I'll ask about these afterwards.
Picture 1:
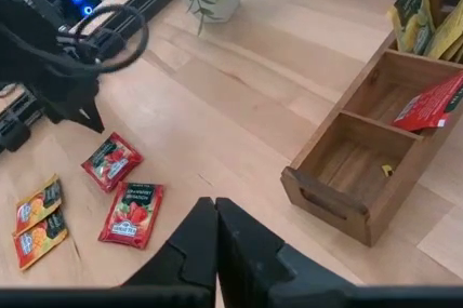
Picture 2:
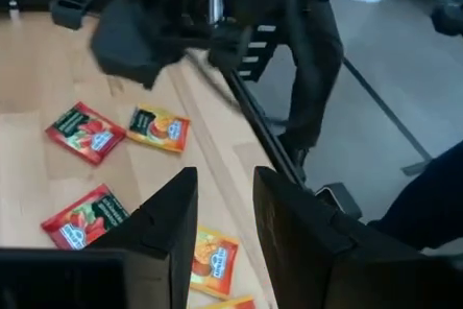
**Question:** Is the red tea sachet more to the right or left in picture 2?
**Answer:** Left

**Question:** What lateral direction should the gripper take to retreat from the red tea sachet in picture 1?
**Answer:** Left

